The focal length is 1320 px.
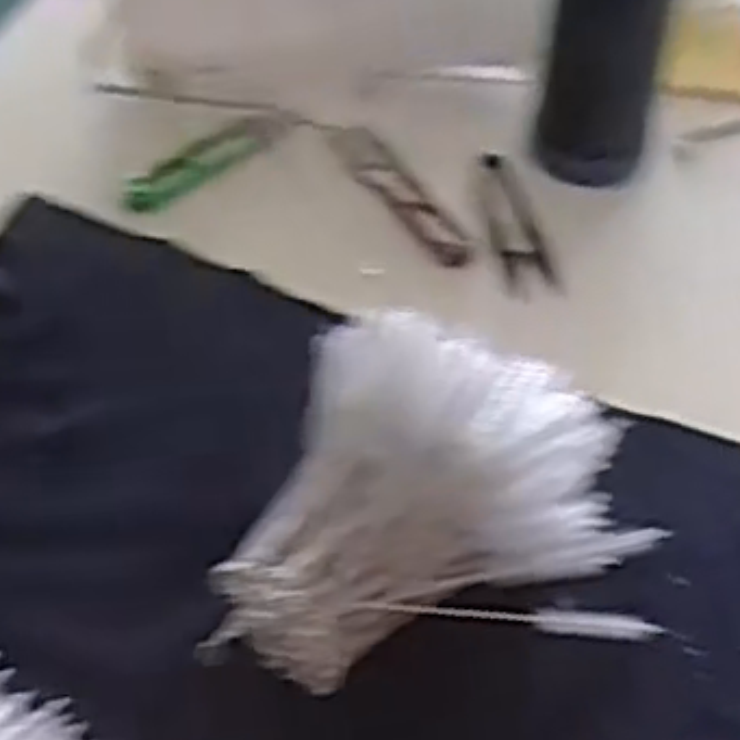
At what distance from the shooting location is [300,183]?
0.702 meters

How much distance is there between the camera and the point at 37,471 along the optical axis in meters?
0.556

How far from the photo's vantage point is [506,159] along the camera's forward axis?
0.709 m

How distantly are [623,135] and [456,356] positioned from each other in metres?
0.233

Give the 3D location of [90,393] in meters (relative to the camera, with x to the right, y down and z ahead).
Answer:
(-0.121, 0.011, 0.591)

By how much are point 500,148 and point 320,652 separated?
34.0 cm

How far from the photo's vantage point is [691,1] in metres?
0.810

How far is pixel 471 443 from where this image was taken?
1.625 feet

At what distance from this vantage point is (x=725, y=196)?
0.729 meters

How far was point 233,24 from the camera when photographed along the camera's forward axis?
2.310 feet

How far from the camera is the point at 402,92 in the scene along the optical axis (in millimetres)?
756

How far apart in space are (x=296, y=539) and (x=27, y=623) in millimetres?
111

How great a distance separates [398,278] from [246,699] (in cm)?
23.4

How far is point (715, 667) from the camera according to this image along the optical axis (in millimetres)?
503

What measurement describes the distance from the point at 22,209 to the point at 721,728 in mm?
412

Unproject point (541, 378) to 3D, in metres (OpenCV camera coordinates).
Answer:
(0.065, 0.003, 0.499)

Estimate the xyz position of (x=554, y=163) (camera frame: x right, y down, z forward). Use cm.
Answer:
(9.8, -10.8, 70.4)

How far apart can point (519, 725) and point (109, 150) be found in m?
0.371
